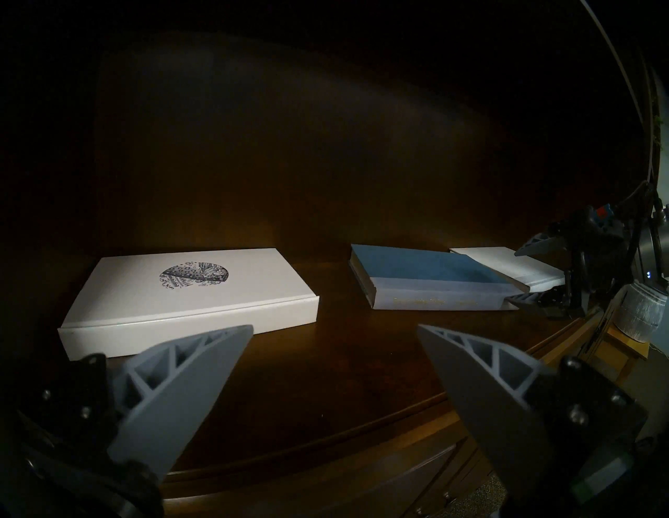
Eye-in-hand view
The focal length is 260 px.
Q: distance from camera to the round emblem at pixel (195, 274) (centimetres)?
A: About 27.6 cm
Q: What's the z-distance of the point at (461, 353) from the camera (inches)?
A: About 3.2 in
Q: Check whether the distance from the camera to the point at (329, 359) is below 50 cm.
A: Yes
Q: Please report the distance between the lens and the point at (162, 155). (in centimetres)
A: About 28.4 cm
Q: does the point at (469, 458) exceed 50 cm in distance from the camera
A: No
